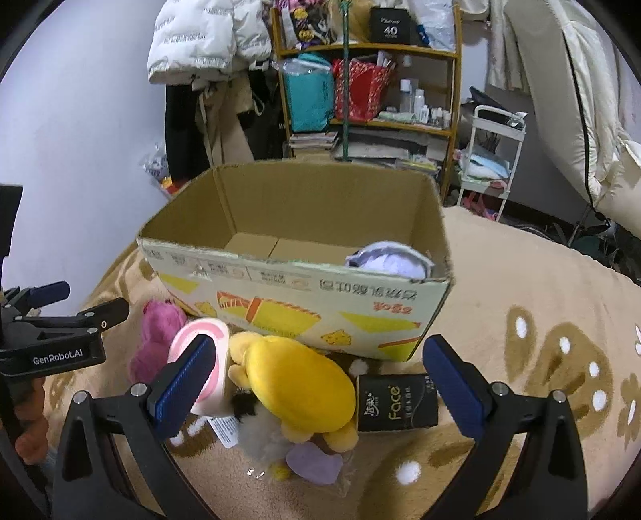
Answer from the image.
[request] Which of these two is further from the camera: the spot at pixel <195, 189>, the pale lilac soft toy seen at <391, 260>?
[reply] Looks like the spot at pixel <195, 189>.
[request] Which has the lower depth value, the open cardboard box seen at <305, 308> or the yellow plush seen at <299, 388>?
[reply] The yellow plush is closer to the camera.
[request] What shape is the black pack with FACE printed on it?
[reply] a rectangular block
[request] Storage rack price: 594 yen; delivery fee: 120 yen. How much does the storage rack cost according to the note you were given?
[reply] The storage rack costs 594 yen.
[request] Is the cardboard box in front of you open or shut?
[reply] Open
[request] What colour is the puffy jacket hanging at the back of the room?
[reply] white
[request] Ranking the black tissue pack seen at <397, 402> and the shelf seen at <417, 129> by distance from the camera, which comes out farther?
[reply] The shelf is the farther one.
